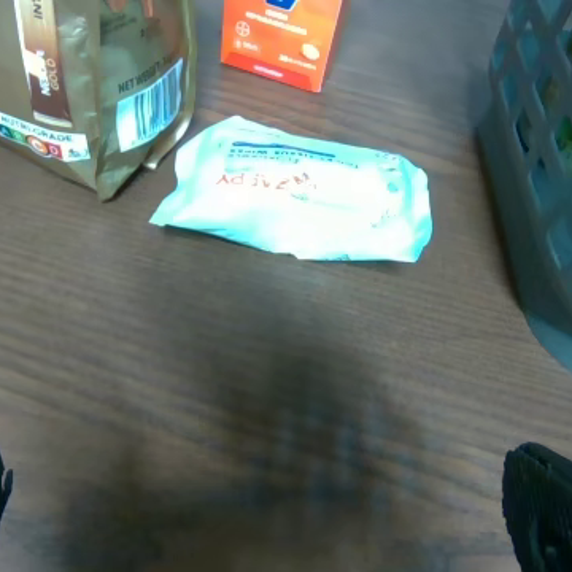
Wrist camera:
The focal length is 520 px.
1. Which is closer to your fingertips, the Nescafe Gold coffee bag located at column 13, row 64 or the orange box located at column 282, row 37?
the Nescafe Gold coffee bag
2. whats the distance gripper tips -> the light blue packet
Give it in millimetres.
approx. 161 mm
